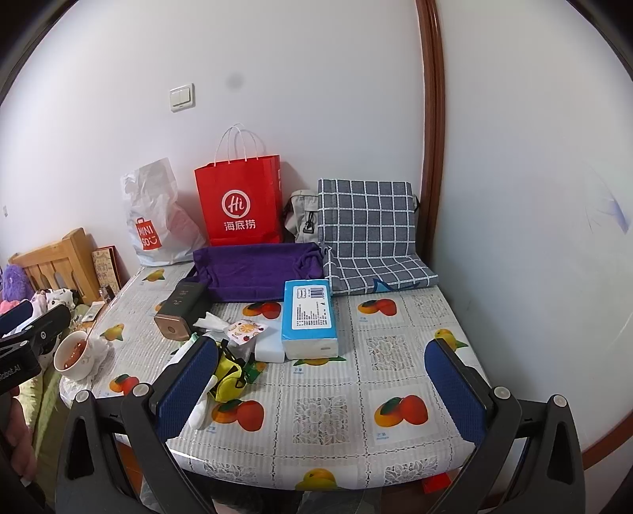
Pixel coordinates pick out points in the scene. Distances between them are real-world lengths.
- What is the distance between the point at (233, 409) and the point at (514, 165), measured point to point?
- about 700 mm
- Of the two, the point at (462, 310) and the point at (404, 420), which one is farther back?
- the point at (462, 310)
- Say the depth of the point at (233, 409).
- about 310 mm
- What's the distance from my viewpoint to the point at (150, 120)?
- about 559 mm
